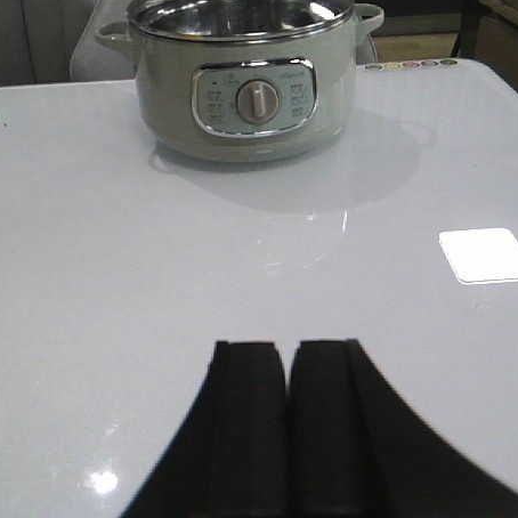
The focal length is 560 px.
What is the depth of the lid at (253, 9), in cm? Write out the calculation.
True span ≈ 23.4 cm
Opposite edges: (128, 16), (352, 4)
Apparent span = √((352 - 128)² + (16 - 4)²) = 224 px
Distance = focal length × true span / apparent span = 560 × 23.4 / 224 = 58.5 cm
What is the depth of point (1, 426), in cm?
35.1
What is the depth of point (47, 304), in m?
0.440
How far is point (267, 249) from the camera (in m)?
0.482
